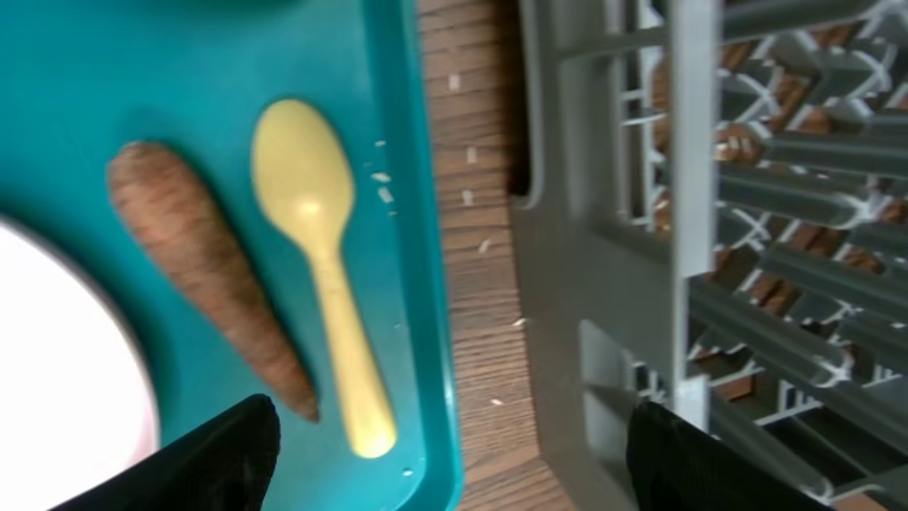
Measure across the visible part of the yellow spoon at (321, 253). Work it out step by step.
Actual size ~ 15.7 cm
Edge pixels: (283, 102), (372, 457)
Apparent size = sqrt((372 - 283)**2 + (457 - 102)**2) = 366 px
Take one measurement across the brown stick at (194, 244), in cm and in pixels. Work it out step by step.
Actual size ~ 12.0 cm
Edge pixels: (123, 150), (317, 409)
Apparent size = sqrt((317 - 123)**2 + (409 - 150)**2) = 324 px
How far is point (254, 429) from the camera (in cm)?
8.5
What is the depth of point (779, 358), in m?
0.15
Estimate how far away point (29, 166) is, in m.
0.15
